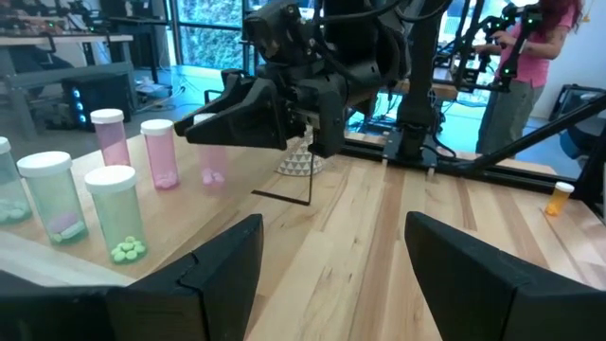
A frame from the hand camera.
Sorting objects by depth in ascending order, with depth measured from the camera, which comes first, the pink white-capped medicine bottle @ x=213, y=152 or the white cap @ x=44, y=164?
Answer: the white cap
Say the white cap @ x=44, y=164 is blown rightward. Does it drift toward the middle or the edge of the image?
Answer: the middle
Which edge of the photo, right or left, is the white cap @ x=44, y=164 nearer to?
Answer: left
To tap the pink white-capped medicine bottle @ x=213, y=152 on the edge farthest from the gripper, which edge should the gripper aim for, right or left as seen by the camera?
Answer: left
